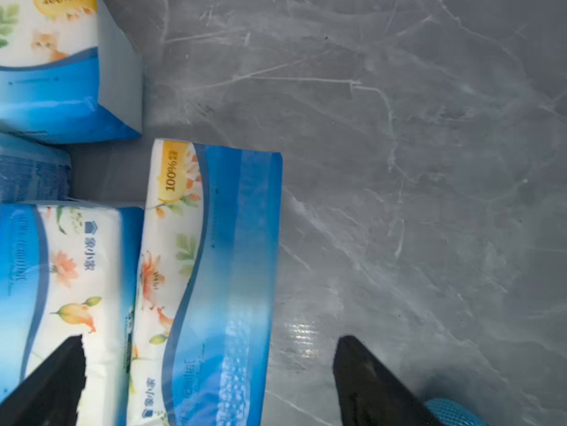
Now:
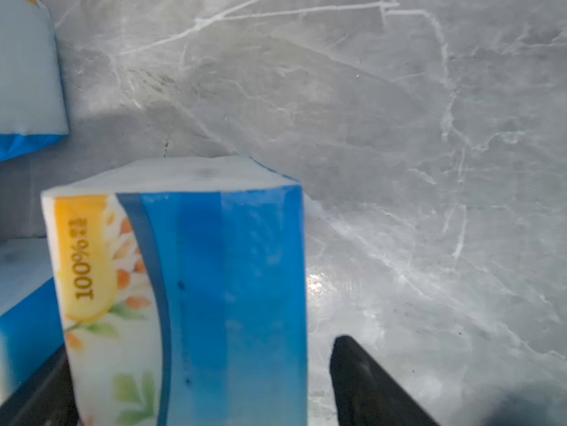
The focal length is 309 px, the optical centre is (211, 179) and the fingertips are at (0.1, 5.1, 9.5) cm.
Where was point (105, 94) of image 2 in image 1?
[169, 113]
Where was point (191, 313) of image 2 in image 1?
[219, 207]
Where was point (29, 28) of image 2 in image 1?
[133, 67]
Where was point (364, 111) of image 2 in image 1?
[336, 145]
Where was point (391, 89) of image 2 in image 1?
[354, 134]
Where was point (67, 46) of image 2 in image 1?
[150, 80]
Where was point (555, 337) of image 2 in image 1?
[470, 329]
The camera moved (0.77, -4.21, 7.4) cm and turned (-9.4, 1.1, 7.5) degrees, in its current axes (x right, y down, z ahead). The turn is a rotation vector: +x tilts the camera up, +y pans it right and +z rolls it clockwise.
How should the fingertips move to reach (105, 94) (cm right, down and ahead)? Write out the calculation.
In image 1: (169, 113)
Lens distortion: small
Without the rotation = (169, 113) rotated by (9.4, -1.1, -7.5) degrees = (149, 64)
Parallax in x = 149 - 105 = 44 px
Pixels from centre = 149 - 211 = -62 px
Depth = (focal length · move right - pixels from centre · move ahead) / parallax = (309 · 0.77 - (-62) · 7.4) / 44 = (237.93 - (-458.8)) / 44 = 696.73 / 44 = 15.8 cm
Right of the camera ≈ -5.4 cm
Down from the camera ≈ -4.0 cm
Offset = (right, down, depth) - fingertips = (-5.4, -4.0, 15.8) - (0.1, 5.1, 9.5) = (-5.5, -9.1, 6.3) cm
Between the fingers? no
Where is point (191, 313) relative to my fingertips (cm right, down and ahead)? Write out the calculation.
In image 1: (219, 207)
Lens distortion: small
Without the rotation = (219, 207) rotated by (9.4, -1.1, -7.5) degrees = (213, 155)
Parallax in y = 155 - 313 = -158 px
Pixels from centre = 155 - 179 = -24 px
Depth = (focal length · move down - pixels from centre · move ahead) / parallax = (309 · (-4.21) - (-24) · 7.4) / (-158) = (-1300.89 - (-177.6)) / (-158) = -1123.29 / (-158) = 7.1 cm
Right of the camera ≈ -0.4 cm
Down from the camera ≈ 2.9 cm
Offset = (right, down, depth) - fingertips = (-0.4, 2.9, 7.1) - (0.1, 5.1, 9.5) = (-0.5, -2.2, -2.4) cm
Between the fingers? no
